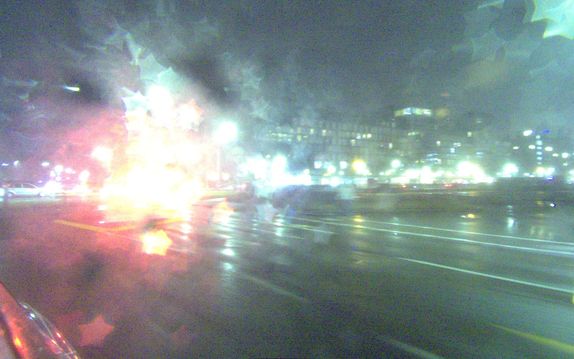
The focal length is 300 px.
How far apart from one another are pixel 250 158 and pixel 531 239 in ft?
51.1

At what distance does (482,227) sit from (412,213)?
5.60 meters

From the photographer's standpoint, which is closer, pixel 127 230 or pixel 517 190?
pixel 127 230

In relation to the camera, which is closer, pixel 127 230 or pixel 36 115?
pixel 127 230

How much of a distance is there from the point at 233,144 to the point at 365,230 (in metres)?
12.3

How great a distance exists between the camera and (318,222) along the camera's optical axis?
11860 mm

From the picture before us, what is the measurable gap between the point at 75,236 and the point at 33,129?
596 cm

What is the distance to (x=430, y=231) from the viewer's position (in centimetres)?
981

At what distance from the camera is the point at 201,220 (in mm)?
12516

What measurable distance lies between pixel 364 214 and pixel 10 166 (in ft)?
60.8

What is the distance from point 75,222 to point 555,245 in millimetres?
15452

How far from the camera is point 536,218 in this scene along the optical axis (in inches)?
555

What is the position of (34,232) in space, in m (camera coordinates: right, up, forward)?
(-7.54, -1.60, 9.05)

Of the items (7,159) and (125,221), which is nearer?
(125,221)

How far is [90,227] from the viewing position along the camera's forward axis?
9.67 meters

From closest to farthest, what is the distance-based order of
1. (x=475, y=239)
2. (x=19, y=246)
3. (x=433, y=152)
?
1. (x=19, y=246)
2. (x=475, y=239)
3. (x=433, y=152)

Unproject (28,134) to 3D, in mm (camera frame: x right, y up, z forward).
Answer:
(-9569, 1626, 11238)

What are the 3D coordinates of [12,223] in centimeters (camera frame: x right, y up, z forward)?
(-1010, -163, 1114)

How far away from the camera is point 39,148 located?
1148 cm

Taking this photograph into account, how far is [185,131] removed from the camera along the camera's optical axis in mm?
13427

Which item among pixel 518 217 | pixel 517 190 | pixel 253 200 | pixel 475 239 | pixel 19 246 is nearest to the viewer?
pixel 19 246

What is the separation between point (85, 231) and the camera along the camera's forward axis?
9.50 meters

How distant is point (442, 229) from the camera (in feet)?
33.5
